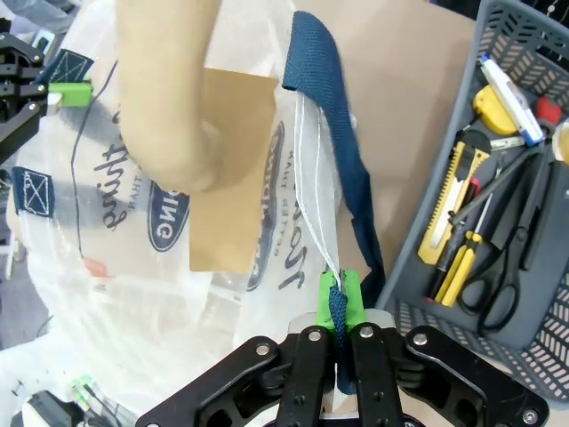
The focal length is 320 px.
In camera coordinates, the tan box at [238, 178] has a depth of 24.5 cm.
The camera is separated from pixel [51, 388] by 53.1 cm.
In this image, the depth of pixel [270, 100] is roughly 23.7 cm.
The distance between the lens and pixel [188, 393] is 8.0 cm.
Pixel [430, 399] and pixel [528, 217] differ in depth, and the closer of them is pixel [430, 399].
